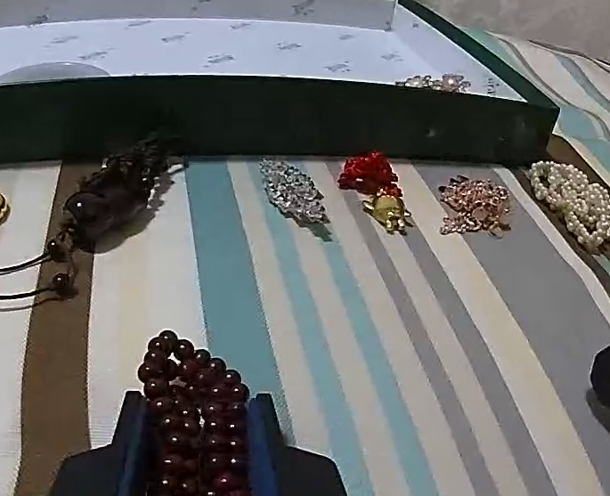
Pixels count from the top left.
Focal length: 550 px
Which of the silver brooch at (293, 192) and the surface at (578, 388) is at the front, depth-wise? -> the surface at (578, 388)
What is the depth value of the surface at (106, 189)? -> roughly 17.8 centimetres
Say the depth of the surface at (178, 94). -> roughly 20.4 centimetres
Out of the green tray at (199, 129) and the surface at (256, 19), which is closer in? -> the green tray at (199, 129)
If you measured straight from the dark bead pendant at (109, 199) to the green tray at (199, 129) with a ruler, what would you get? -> roughly 5.8 centimetres
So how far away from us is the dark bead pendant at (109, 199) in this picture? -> roughly 17.4 centimetres
